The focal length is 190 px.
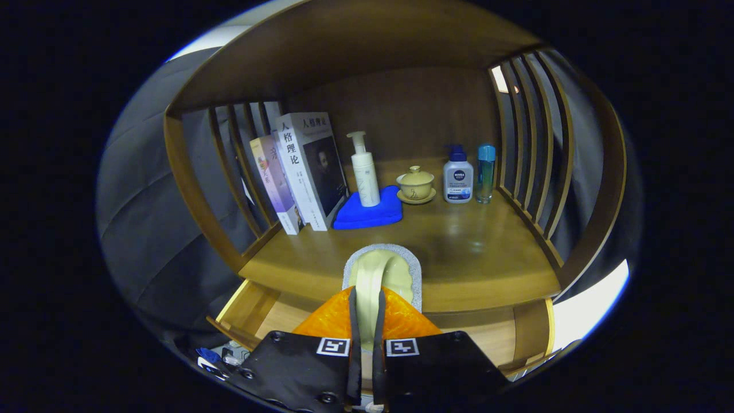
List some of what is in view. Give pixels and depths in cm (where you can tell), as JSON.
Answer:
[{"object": "brush", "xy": [383, 274]}, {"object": "open drawer", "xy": [252, 307], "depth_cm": 27.8}, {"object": "slim blue bottle", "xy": [485, 172], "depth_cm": 32.0}, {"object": "lidded tea cup", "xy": [416, 184], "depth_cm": 36.5}, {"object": "blue cloth", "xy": [370, 213], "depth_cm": 36.1}, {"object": "white pump bottle", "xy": [365, 172], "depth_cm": 36.9}]

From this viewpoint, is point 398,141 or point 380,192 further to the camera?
point 380,192

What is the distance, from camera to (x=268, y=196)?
14.87 inches

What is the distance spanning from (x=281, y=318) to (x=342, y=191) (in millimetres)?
370

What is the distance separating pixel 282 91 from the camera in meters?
0.317

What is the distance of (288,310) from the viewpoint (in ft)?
1.086

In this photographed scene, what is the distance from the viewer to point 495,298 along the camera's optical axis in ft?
0.540

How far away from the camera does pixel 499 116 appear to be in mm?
286

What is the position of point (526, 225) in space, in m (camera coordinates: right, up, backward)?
(0.281, -0.024, -0.253)

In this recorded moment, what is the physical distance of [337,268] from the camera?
0.886ft

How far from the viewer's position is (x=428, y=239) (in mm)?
296

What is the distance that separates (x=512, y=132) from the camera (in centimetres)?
27.5

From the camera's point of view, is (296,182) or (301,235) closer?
(296,182)

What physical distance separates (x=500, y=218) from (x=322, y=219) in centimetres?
34.8

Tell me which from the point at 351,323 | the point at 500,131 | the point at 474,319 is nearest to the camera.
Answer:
the point at 351,323

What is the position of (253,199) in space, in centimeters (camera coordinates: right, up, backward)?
(-25.4, 3.5, -34.6)

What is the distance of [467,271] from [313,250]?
0.833 feet

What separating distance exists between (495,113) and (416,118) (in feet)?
0.645
